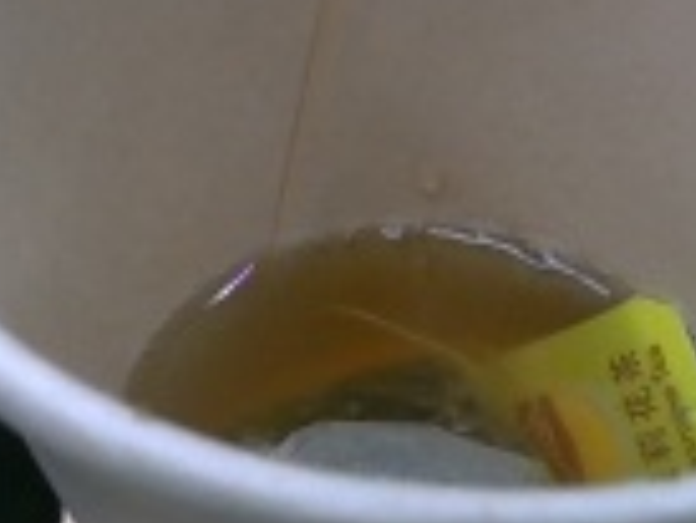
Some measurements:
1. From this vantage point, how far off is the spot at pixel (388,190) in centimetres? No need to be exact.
12 centimeters
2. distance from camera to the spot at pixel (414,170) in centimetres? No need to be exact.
12 centimeters
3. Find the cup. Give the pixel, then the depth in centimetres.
(469,48), 12 centimeters
